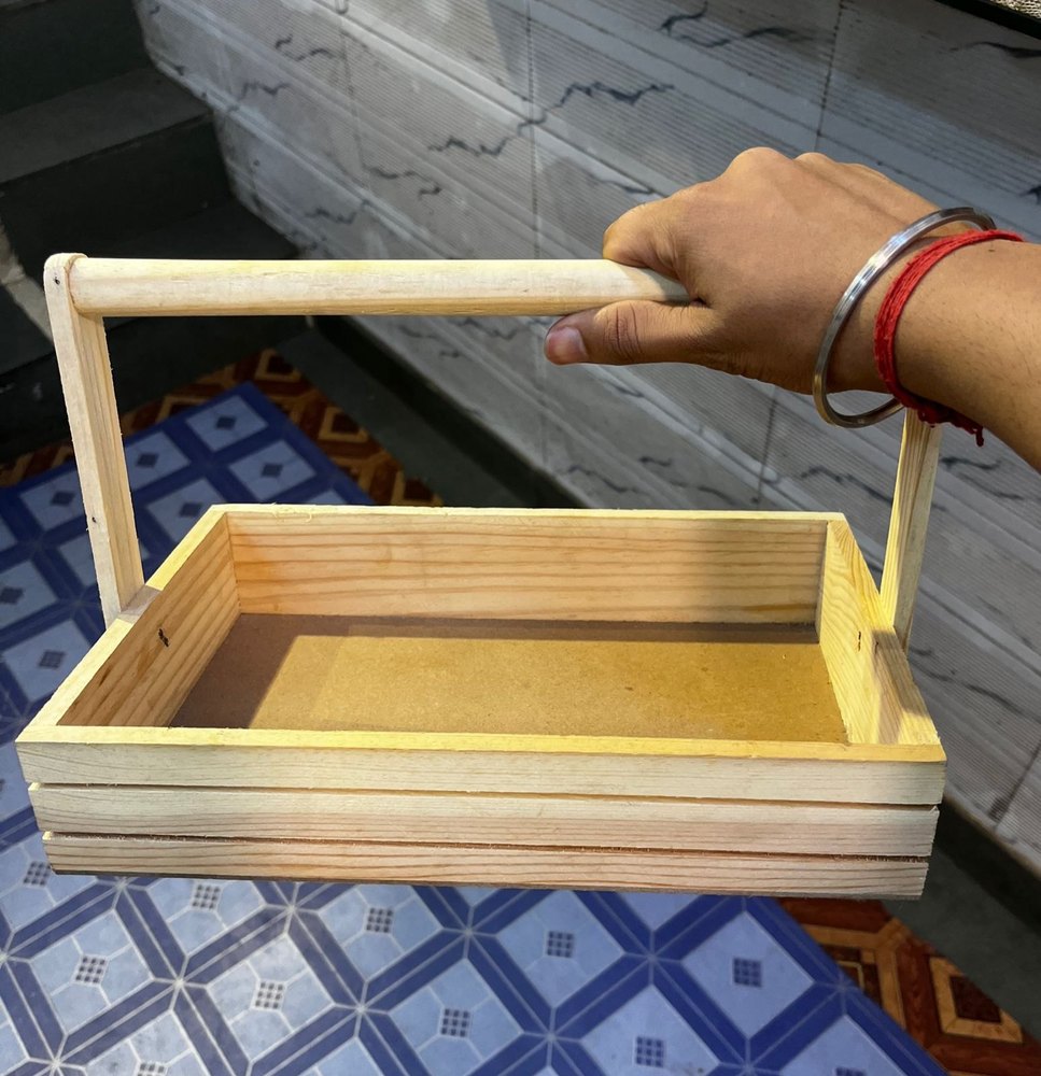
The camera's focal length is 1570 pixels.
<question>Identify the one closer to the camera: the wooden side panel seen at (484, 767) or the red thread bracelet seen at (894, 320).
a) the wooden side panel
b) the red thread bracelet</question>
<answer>b) the red thread bracelet</answer>
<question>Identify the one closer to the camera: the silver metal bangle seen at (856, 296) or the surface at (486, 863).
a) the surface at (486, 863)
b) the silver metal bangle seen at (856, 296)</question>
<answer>b) the silver metal bangle seen at (856, 296)</answer>
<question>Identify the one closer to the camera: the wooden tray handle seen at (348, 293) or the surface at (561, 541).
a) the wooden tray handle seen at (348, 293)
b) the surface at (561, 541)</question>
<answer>a) the wooden tray handle seen at (348, 293)</answer>
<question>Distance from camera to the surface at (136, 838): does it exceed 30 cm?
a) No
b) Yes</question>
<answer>b) Yes</answer>
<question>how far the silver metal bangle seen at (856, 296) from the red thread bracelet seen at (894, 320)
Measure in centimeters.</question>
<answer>1.3 cm</answer>
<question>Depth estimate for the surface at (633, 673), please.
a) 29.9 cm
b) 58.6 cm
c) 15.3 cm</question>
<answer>b) 58.6 cm</answer>
